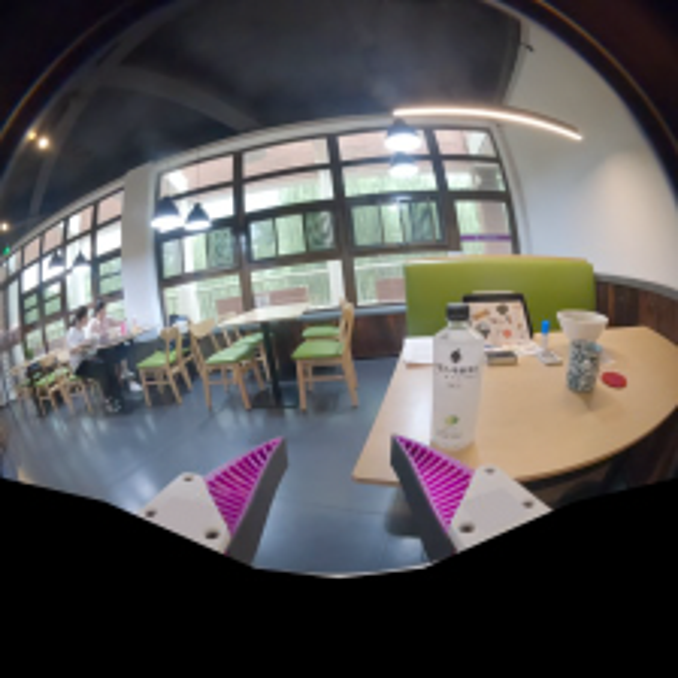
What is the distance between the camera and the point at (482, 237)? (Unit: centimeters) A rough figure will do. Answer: The camera is 285 centimeters from the point at (482, 237).
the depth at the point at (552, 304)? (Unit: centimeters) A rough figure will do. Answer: 116 centimeters or so.
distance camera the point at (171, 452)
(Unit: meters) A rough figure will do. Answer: Close to 1.46 meters.
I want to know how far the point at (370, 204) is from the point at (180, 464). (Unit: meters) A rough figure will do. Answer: ~3.31 meters
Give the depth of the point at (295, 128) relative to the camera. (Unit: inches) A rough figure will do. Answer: Roughly 99 inches.
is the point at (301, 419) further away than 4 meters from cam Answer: No
